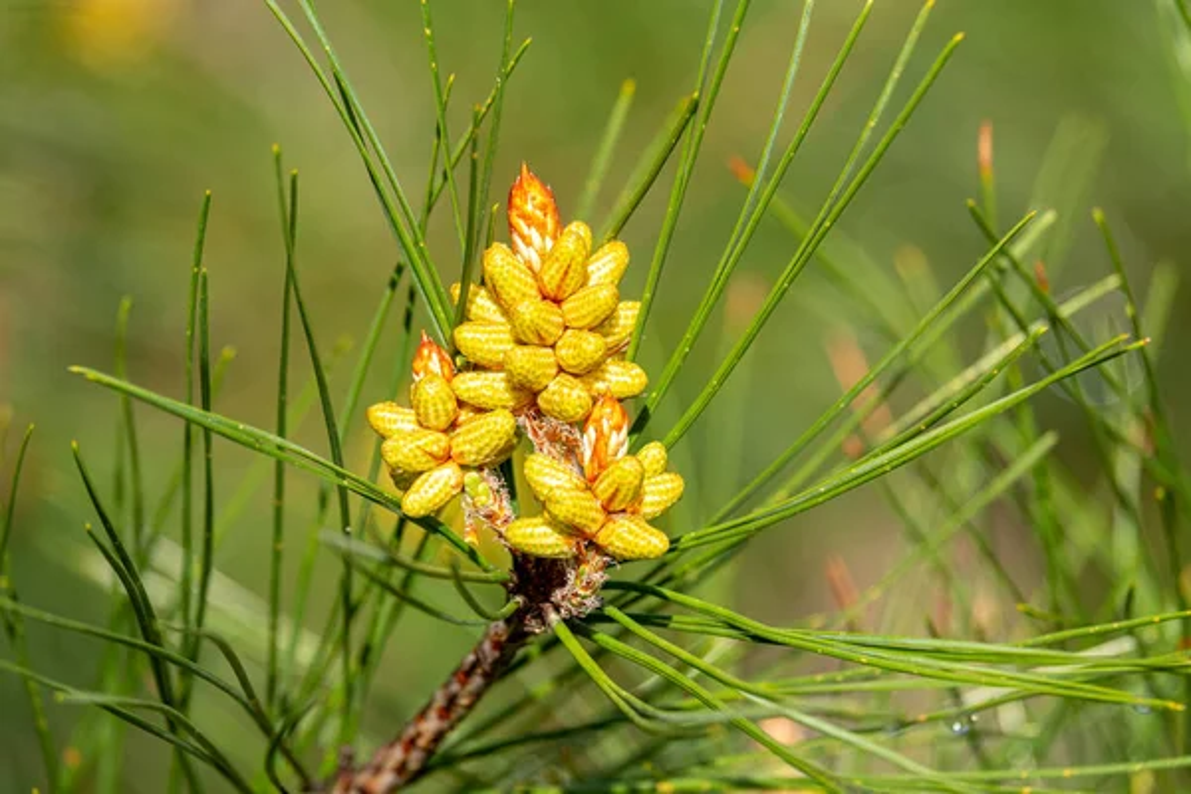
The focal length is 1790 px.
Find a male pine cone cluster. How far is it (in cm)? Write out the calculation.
Pixel: (538, 380)
Edges: (523, 165), (554, 554)
Apparent size = √((554 − 523)² + (554 − 165)²) = 390 px
Actual size ≈ 5.1 cm
Depth = focal length × actual size ÷ apparent size = 1790 × 5.1 ÷ 390 = 23.4 cm
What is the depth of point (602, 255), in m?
0.238
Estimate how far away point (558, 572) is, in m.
0.244
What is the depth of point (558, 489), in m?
0.226
